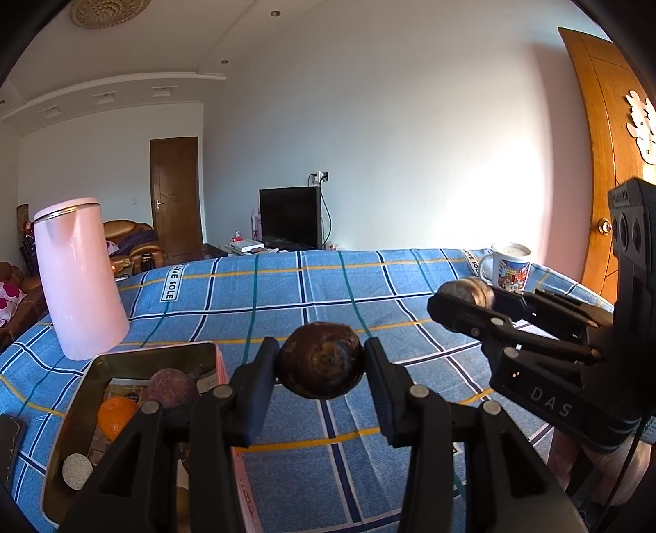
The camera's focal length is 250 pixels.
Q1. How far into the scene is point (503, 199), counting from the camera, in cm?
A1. 90.4 cm

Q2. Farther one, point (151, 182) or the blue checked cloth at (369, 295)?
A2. Point (151, 182)

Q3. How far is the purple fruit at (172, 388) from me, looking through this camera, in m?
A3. 0.157 m

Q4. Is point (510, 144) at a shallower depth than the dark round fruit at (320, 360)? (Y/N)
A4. N

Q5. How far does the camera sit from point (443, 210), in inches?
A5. 45.9 in

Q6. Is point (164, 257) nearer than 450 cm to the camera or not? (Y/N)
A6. Y

